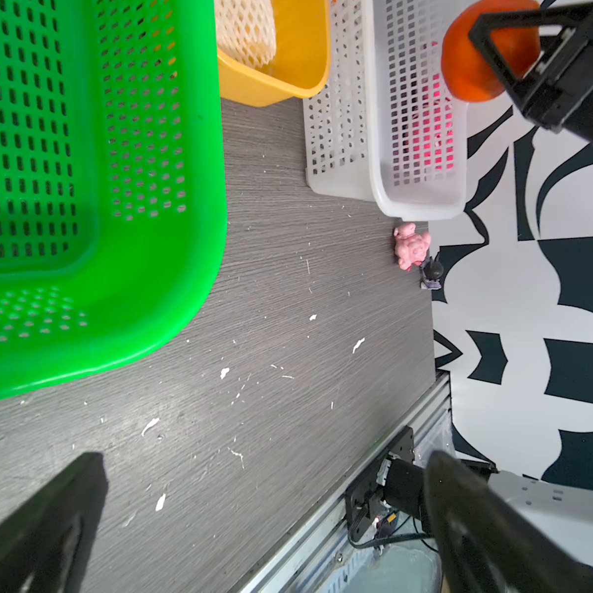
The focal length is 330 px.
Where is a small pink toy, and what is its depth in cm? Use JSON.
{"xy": [411, 247], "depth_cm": 51.3}
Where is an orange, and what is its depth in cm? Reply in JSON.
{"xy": [473, 84], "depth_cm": 27.5}
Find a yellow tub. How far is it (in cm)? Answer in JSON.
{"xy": [295, 72], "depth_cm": 30.4}
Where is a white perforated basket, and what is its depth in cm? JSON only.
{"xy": [374, 88], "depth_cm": 27.5}
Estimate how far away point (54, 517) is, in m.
0.075
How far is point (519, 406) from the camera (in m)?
0.640
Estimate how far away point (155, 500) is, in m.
0.257
